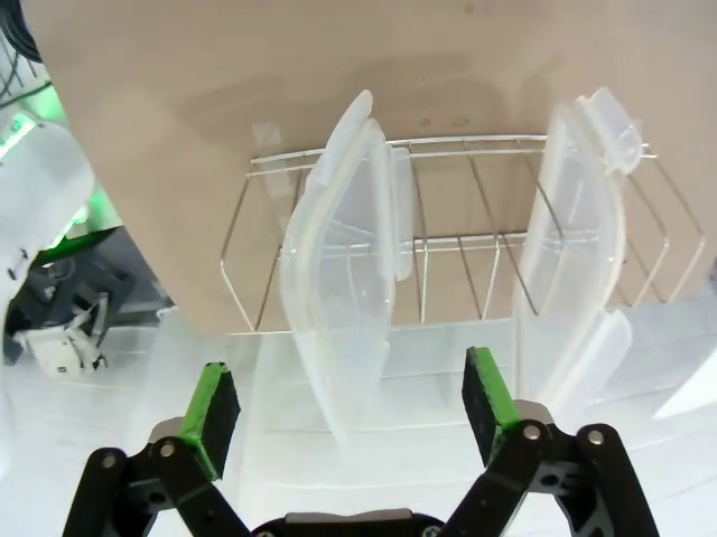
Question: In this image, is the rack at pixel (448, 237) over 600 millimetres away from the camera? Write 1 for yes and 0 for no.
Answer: 0

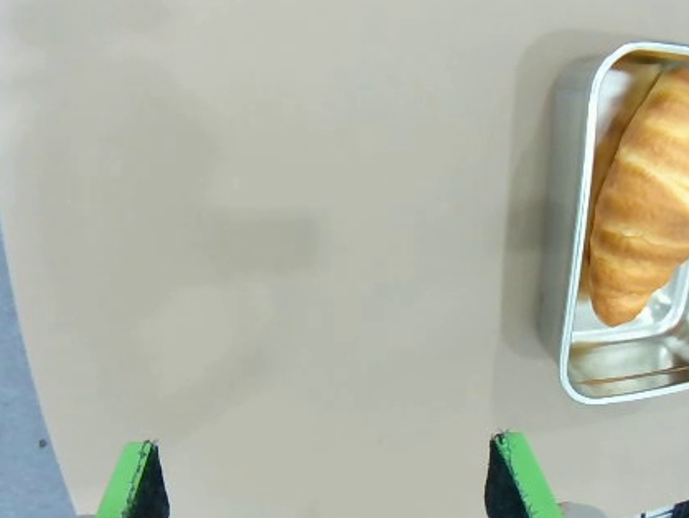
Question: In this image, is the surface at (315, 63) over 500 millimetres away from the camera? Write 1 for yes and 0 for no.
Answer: 0

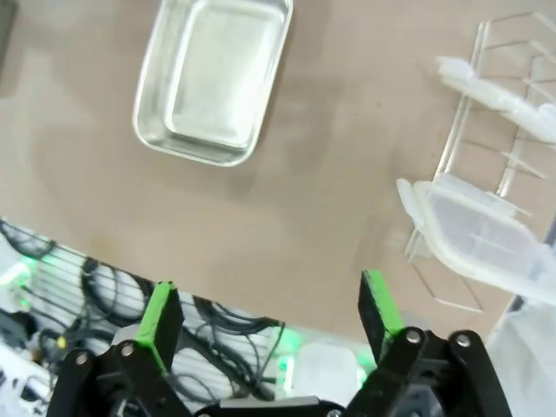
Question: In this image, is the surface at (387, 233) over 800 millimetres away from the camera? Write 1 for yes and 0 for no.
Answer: 0

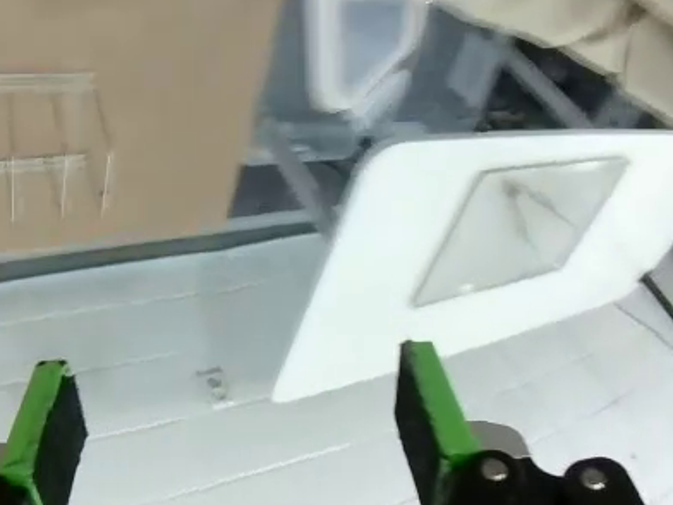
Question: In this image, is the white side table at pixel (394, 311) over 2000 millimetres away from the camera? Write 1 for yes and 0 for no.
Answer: 0

